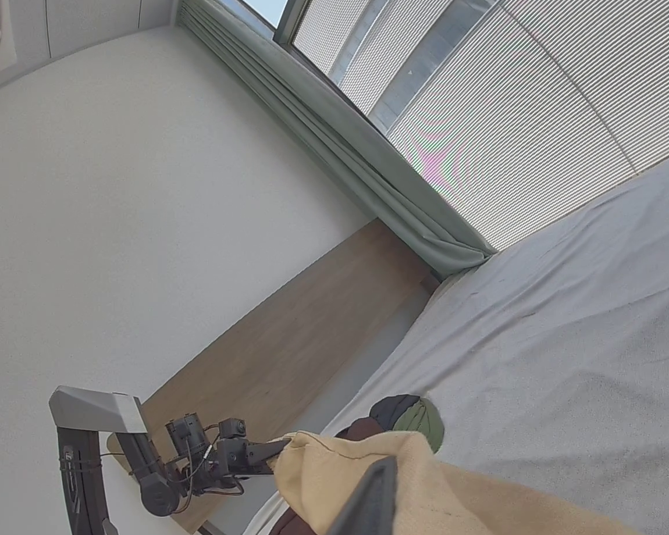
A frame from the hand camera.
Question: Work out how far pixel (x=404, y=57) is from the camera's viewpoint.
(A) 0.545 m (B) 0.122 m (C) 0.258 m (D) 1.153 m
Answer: D

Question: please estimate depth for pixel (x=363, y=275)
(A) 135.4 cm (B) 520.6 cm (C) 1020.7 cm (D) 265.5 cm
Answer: A

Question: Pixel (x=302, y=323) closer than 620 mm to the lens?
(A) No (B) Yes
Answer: A

